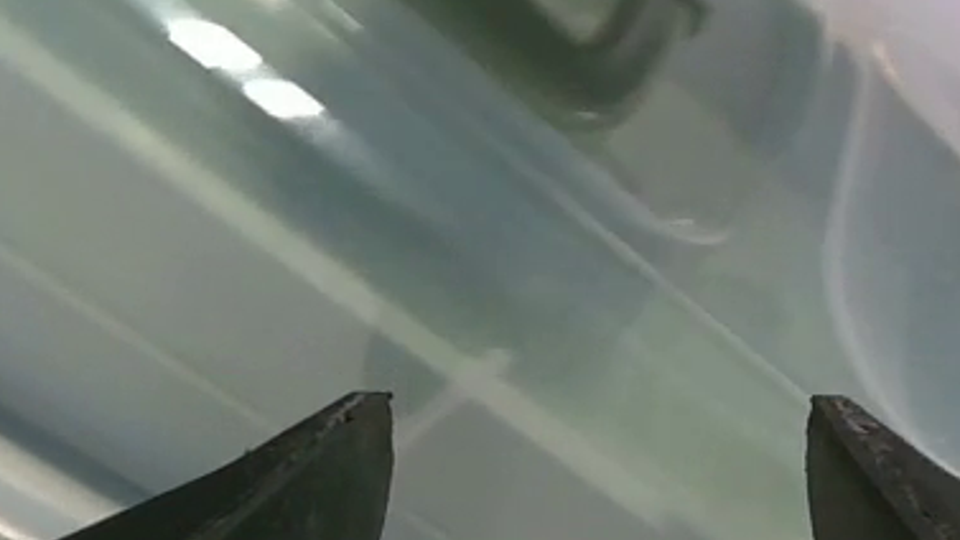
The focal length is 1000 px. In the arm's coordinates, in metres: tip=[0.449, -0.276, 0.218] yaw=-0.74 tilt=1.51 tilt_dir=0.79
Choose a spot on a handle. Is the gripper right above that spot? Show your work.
Handle: pixel (574, 14)
Going straight down, the gripper lands at: (531, 455)
Error right in the image ≈ -0.015 m (measured in the arm's xy plane; from this camera angle, the point appears right of the landing spot)
Error up in the image ≈ 0.070 m
Image right, in the arm's axes = (cos(yaw), sin(yaw)) = (cos(-0.74), sin(-0.74)) = (0.738, -0.674)
Image up, in the arm's axes = (-sin(yaw), cos(yaw)) = (0.674, 0.738)
Move = error right × image right + error up × image up = -0.015 × (0.738, -0.674) + 0.070 × (0.674, 0.738) = (0.036, 0.062) m
Target = tip + move = (0.449, -0.276) + (0.036, 0.062) = (0.485, -0.214) m
Length of the move = √(0.036² + 0.062²) = 0.072 m
Lined up (within 0.02 m)? 0.072 ≥ 0.02, so no
